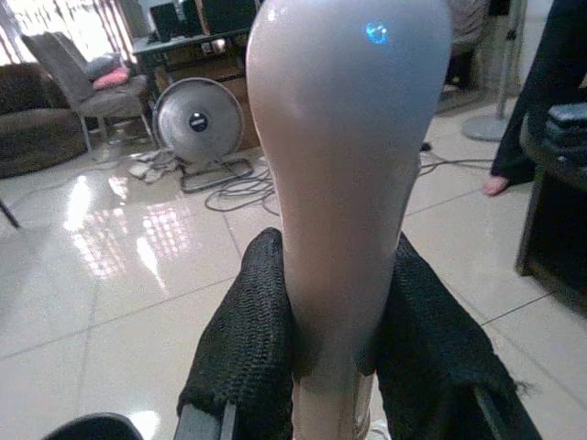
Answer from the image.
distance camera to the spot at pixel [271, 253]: 7.3cm
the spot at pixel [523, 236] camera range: 103.6cm
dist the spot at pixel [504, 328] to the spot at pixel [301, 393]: 104.5cm
